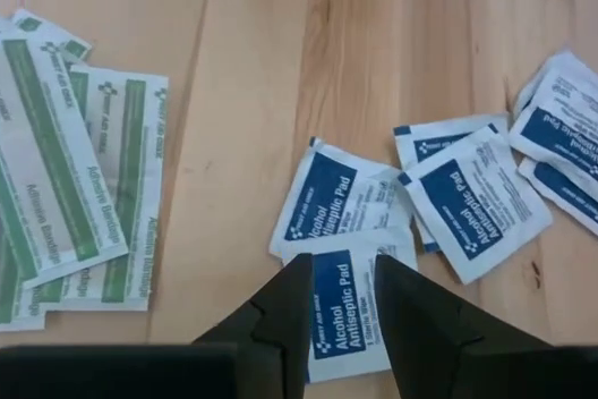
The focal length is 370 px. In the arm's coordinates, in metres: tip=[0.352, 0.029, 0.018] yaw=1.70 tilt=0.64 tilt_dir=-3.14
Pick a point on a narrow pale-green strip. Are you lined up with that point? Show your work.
Narrow pale-green strip: pixel (16, 45)
Going straight down, the gripper lands at: (331, 275)
Error right in the picture ≈ -0.119 m
Error up in the picture ≈ 0.081 m
Picture right, in the arm's axes = (cos(yaw), sin(yaw)) = (cos(1.70), sin(1.70)) = (-0.129, 0.992)
Picture up, in the arm's axes = (-sin(yaw), cos(yaw)) = (-0.992, -0.129)
Move = error right * picture right + error up * picture up = -0.119 * (-0.129, 0.992) + 0.081 * (-0.992, -0.129) = (-0.065, -0.128) m
Goal = tip + move = (0.352, 0.029) + (-0.065, -0.128) = (0.287, -0.099) m
Distance to move = sqrt((-0.065)^2 + (-0.128)^2) = 0.144 m
Lined up (within 0.02 m)? 0.144 >= 0.02, so no
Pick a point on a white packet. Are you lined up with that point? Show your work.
White packet: pixel (484, 213)
Going straight down, the gripper lands at: (331, 275)
Error right in the picture ≈ 0.063 m
Error up in the picture ≈ 0.025 m
Picture right, in the arm's axes = (cos(yaw), sin(yaw)) = (cos(1.70), sin(1.70)) = (-0.129, 0.992)
Picture up, in the arm's axes = (-sin(yaw), cos(yaw)) = (-0.992, -0.129)
Move = error right * picture right + error up * picture up = 0.063 * (-0.129, 0.992) + 0.025 * (-0.992, -0.129) = (-0.033, 0.059) m
Goal = tip + move = (0.352, 0.029) + (-0.033, 0.059) = (0.319, 0.088) m
Distance to move = sqrt((-0.033)^2 + 0.059^2) = 0.068 m
Lined up (within 0.02 m)? 0.068 >= 0.02, so no
